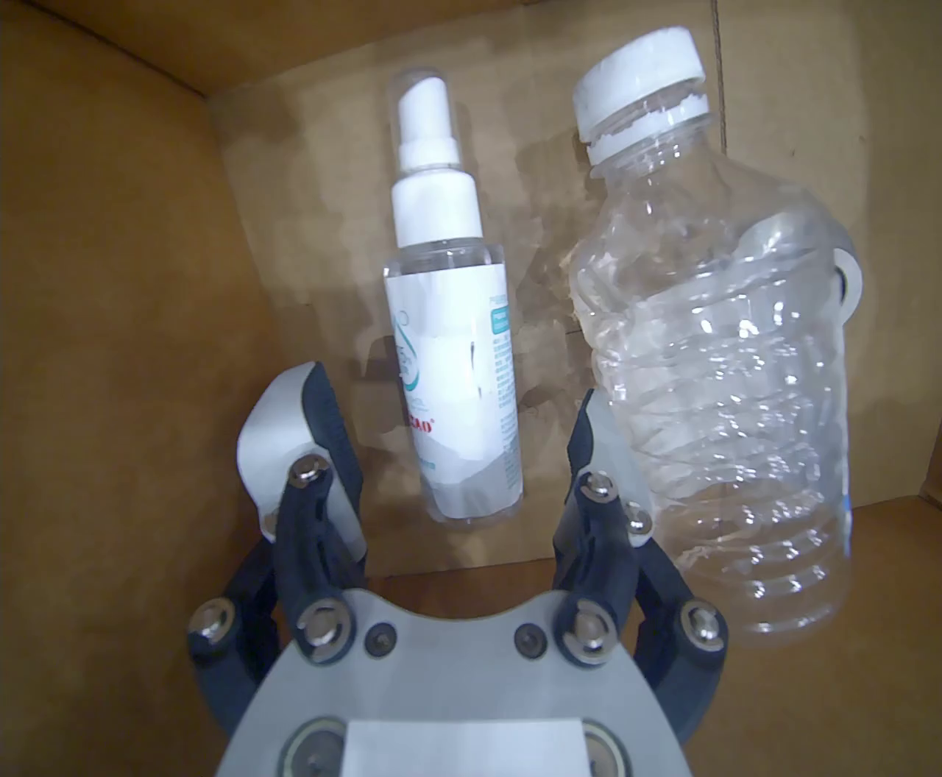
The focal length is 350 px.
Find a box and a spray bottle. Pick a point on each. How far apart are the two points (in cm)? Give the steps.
Box: pixel (110, 293), depth: about 7.7 cm
Spray bottle: pixel (453, 355), depth: about 10.0 cm
Gap in the image plane: about 8.1 cm
Depth gap = 10.0 - 7.7 = 2.3 cm
Straight-line distance = sqrt(gap in the image plane^2 + depth gap^2) = sqrt(8.1^2 + 2.3^2) = 8.4 cm
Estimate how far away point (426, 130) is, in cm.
9.2
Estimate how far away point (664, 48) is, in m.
0.08
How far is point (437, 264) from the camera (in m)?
0.09
